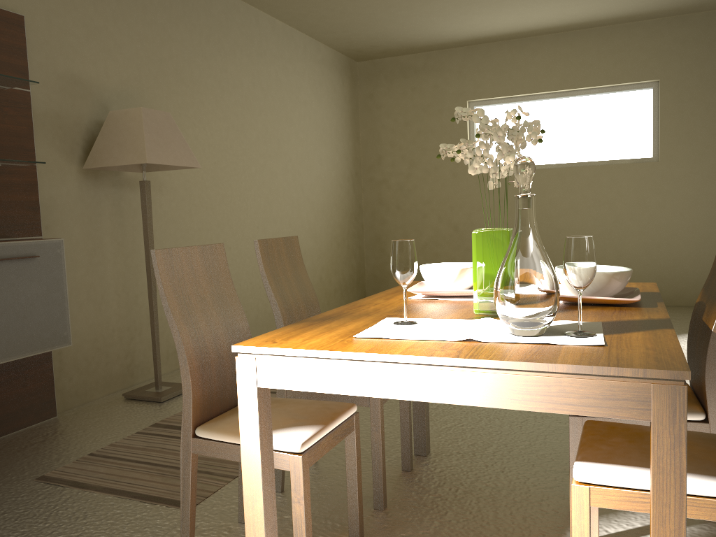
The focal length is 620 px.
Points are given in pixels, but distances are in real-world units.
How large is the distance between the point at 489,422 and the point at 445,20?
174 inches

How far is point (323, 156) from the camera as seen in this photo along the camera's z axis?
686 cm

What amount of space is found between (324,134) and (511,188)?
223cm

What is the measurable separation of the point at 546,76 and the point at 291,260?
528 cm

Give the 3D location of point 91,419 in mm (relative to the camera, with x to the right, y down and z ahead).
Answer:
(-1512, 858, 3514)

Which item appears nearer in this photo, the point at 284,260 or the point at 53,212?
the point at 284,260

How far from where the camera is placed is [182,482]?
1927mm

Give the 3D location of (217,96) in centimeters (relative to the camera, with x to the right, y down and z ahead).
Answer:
(-115, -141, 508)

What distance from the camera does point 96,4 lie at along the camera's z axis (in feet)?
12.8

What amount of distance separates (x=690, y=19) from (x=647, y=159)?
143 centimetres

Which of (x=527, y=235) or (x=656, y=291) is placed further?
(x=656, y=291)

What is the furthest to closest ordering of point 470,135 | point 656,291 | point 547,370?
point 470,135
point 656,291
point 547,370

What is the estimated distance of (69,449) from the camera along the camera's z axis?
10.0ft

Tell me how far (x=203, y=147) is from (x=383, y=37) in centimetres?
279

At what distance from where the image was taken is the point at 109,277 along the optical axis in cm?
401

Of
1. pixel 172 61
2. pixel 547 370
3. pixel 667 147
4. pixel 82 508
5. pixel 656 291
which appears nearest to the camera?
pixel 547 370

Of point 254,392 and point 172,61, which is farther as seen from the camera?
point 172,61

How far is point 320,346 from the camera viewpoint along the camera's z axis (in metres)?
1.47

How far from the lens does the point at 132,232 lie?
13.8 feet

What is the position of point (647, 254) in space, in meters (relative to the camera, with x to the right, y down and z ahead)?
(3.10, -0.15, 6.63)

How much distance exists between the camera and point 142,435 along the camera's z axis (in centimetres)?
321

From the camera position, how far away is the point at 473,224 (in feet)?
24.1

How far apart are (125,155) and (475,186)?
181 inches
